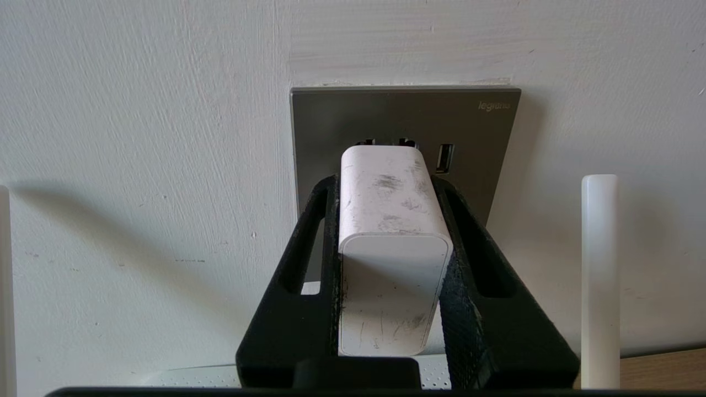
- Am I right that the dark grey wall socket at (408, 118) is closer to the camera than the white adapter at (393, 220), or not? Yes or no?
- no
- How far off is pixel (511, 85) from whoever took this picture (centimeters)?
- Somewhere near 13.6 centimeters.
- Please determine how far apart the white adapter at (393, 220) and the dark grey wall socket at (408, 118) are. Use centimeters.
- Roughly 5.3 centimeters.
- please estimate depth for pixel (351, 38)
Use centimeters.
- Pixel (351, 38) sits about 12.3 centimeters away.
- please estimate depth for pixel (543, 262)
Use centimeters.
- Its depth is about 18.7 centimeters.
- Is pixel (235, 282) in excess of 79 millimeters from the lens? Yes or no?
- yes
